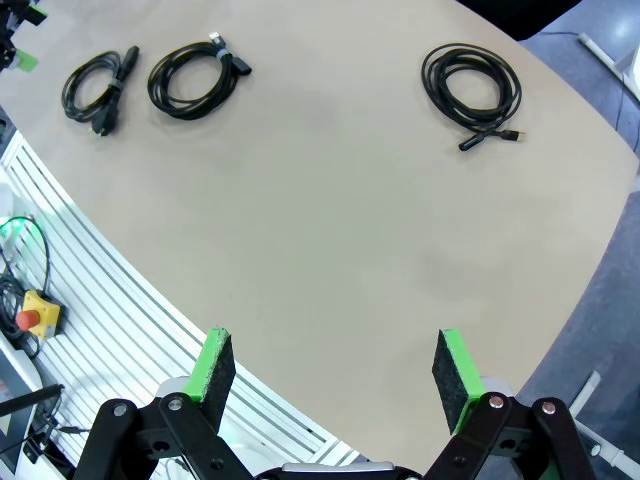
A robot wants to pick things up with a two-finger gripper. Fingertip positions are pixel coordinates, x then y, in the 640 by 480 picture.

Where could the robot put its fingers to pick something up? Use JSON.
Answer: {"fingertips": [[490, 102], [516, 122]]}

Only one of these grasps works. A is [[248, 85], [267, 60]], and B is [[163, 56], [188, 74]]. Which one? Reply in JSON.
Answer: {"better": "B", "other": "misses"}

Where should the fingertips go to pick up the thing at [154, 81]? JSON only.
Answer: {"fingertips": [[183, 89], [217, 124]]}

